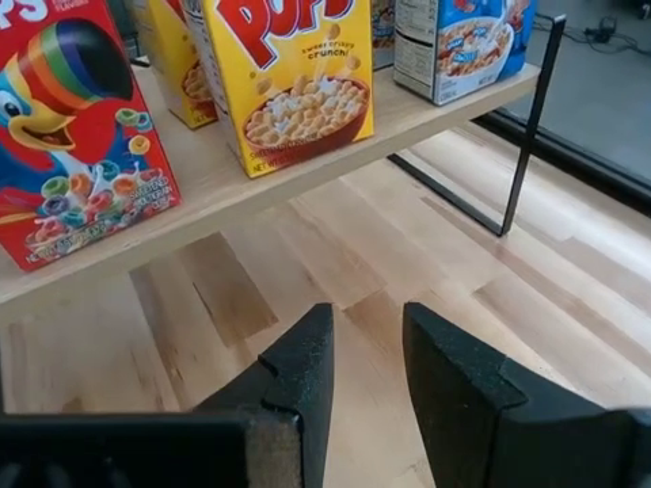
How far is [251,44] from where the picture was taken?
181 mm

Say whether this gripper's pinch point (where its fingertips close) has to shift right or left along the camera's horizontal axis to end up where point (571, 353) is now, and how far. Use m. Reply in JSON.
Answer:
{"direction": "right", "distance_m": 0.157}

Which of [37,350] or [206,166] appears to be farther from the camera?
[37,350]

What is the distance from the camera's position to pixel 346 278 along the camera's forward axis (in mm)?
366

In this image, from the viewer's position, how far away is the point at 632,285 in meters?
0.334

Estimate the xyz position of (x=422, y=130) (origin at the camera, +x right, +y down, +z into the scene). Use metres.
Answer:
(0.055, -0.064, 0.250)

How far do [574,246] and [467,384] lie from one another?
1.166 ft

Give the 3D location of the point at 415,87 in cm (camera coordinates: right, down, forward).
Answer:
(5.4, -9.4, 26.4)

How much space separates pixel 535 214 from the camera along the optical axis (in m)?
0.399

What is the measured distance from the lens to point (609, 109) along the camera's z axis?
84.09 inches

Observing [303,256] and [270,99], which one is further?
[303,256]

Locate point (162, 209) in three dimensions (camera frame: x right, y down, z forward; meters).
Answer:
(-0.076, -0.016, 0.207)

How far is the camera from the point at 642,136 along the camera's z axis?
1.943 meters

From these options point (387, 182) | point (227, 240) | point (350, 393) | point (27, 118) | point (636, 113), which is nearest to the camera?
point (27, 118)

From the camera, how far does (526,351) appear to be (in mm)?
303

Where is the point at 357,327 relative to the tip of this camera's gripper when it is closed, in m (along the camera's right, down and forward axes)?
(0.012, 0.044, 0.222)

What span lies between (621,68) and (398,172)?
268.3 cm

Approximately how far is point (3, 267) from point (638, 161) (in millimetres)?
2215

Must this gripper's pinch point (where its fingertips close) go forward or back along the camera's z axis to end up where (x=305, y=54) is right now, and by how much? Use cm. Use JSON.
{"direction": "forward", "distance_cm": 8.5}

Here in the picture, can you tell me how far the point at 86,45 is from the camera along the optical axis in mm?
153

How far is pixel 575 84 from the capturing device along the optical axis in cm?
233.9

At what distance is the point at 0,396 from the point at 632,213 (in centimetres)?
53.1

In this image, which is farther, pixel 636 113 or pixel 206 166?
pixel 636 113

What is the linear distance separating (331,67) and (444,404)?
168 mm

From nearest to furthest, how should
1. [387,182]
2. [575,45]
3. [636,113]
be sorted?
[387,182] < [636,113] < [575,45]

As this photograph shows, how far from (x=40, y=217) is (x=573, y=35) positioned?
3.428 meters

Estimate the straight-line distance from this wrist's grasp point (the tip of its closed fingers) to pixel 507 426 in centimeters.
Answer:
5.5
